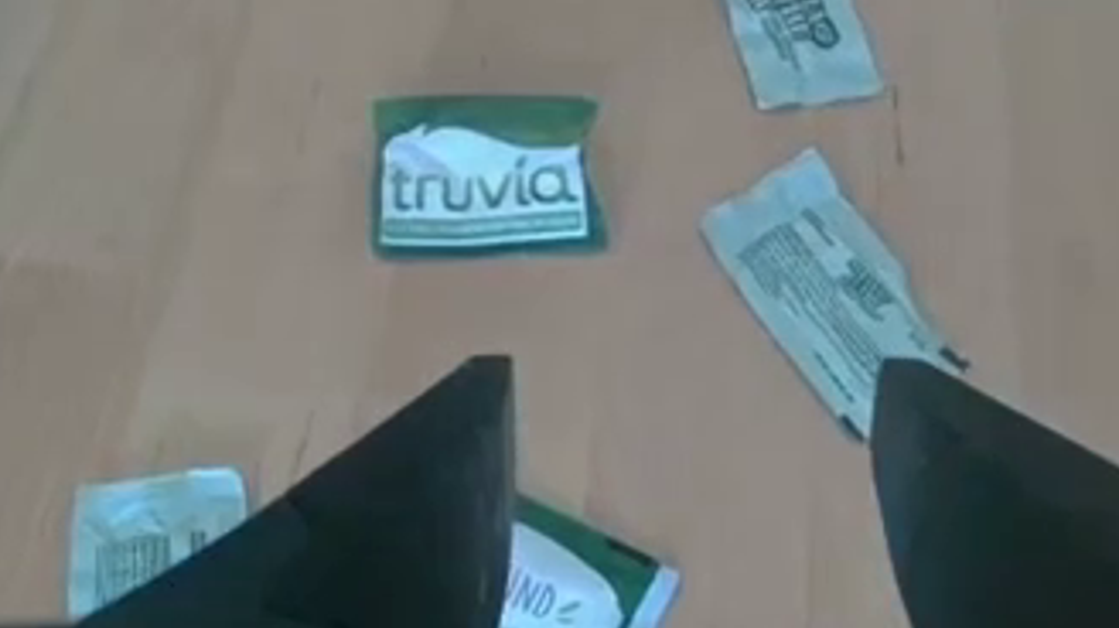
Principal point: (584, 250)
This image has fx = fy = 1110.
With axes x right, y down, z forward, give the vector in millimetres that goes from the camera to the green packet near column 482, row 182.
[-22, -13, 252]
